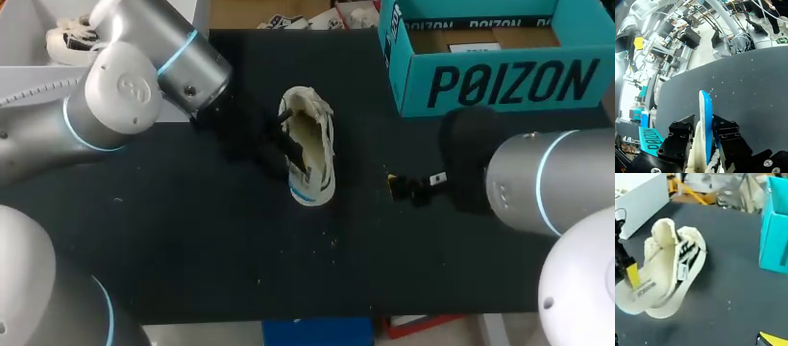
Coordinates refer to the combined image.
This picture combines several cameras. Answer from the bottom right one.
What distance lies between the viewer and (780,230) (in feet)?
1.215

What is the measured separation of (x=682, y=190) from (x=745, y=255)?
2.229 metres

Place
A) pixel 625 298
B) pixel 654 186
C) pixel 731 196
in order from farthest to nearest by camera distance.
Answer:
pixel 731 196 > pixel 654 186 > pixel 625 298

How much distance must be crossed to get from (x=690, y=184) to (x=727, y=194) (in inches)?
36.29

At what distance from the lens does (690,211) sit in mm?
683

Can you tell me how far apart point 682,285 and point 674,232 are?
0.107 metres

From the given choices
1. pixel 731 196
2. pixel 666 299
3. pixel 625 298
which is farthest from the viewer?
pixel 731 196

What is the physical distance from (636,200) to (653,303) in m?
0.381

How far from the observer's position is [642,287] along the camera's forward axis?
1.049ft

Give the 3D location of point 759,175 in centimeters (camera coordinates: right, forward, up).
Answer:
(65.8, 190.2, 95.4)

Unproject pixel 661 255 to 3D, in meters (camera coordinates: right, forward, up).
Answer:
(-0.084, 0.388, 0.010)

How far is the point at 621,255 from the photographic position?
288mm

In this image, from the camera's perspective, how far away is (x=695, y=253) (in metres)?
0.432

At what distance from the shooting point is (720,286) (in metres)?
0.416

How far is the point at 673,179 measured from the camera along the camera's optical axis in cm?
220.5

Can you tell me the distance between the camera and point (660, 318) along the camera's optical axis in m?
0.355

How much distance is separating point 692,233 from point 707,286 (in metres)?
0.128

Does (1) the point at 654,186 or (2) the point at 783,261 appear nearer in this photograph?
(2) the point at 783,261

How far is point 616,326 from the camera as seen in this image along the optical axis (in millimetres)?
339

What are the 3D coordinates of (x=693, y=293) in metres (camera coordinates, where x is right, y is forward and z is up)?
(-0.017, 0.402, -0.073)

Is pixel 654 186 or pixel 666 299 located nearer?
pixel 666 299

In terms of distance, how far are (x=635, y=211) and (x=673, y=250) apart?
283 millimetres
